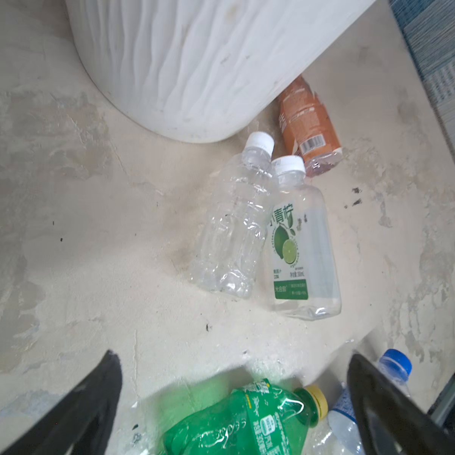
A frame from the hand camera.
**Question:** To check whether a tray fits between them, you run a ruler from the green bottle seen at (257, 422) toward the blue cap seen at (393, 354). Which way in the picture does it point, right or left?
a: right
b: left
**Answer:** a: right

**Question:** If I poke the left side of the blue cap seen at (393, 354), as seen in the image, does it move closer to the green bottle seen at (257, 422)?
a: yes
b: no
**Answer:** b: no

